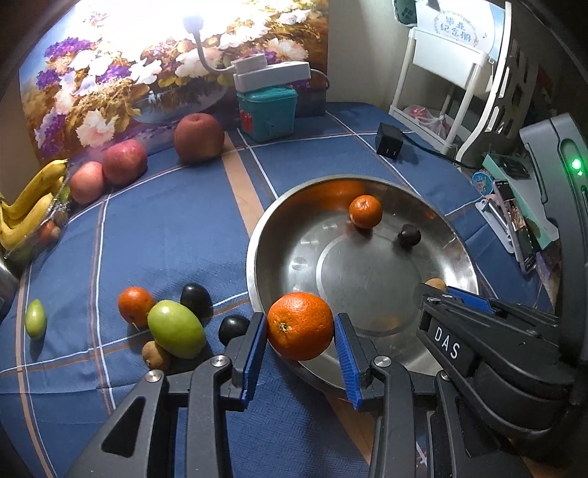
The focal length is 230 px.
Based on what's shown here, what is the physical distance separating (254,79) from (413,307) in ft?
1.180

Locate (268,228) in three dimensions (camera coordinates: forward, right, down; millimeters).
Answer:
(200, -26, -27)

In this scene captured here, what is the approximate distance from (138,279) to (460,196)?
19.06 inches

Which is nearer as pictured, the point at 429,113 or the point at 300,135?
the point at 300,135

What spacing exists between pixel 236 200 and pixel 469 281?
0.913 feet

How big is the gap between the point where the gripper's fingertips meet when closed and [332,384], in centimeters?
5.4

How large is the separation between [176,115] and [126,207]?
182mm

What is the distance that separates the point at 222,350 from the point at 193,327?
3.4cm

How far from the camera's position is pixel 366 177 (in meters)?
0.245

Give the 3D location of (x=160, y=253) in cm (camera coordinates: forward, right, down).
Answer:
(20.9, -14.7, -0.6)

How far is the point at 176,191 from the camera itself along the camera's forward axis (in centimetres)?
25.8

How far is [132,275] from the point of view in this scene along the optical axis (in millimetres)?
194

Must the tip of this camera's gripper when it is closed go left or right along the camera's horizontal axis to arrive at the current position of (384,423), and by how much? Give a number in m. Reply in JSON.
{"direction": "right", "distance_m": 0.024}

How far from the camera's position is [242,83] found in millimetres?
246

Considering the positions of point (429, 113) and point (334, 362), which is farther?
point (429, 113)

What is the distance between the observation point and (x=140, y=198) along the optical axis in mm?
250

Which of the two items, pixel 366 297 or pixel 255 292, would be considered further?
pixel 366 297

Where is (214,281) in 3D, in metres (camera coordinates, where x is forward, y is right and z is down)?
(0.199, -0.077, 0.021)

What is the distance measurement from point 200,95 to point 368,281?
0.384m

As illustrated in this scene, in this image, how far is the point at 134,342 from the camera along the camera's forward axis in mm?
160

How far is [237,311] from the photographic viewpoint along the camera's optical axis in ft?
0.611

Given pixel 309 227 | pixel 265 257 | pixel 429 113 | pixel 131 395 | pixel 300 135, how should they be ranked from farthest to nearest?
pixel 429 113, pixel 300 135, pixel 309 227, pixel 265 257, pixel 131 395

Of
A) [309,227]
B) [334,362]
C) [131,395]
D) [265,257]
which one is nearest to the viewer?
[131,395]

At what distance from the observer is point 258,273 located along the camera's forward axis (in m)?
0.177

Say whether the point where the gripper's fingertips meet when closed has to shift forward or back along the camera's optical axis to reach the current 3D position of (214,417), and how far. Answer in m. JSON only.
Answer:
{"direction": "back", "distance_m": 0.082}

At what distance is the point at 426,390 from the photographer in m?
0.061

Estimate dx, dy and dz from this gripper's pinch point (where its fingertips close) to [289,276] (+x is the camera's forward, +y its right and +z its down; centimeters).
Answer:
(7.8, -0.8, -1.8)
